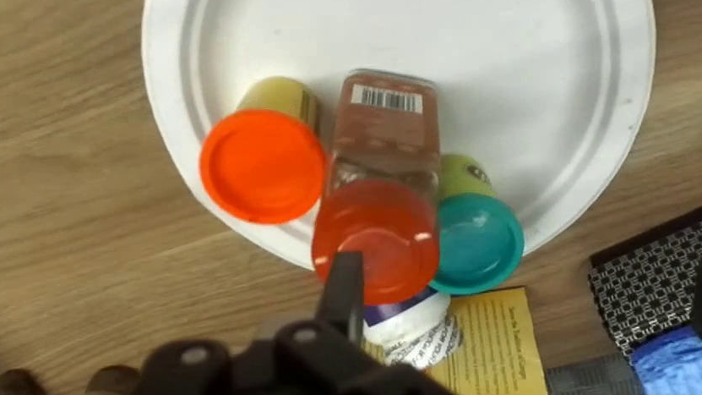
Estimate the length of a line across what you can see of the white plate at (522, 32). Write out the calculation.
Real span ~ 21.8 cm
Opposite edges: (144, 74), (653, 74)
Span in the image = 653 - 144 = 509 px
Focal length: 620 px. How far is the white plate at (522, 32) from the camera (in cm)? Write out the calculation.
Depth = focal length * real span / span in the image = 620 * 21.8 / 509 = 26.6 cm
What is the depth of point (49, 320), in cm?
37.3
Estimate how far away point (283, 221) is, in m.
0.264
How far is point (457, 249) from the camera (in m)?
0.274
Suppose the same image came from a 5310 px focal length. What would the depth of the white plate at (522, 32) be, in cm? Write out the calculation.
Depth = focal length * real span / span in the image = 5310 * 21.8 / 509 = 227.4 cm
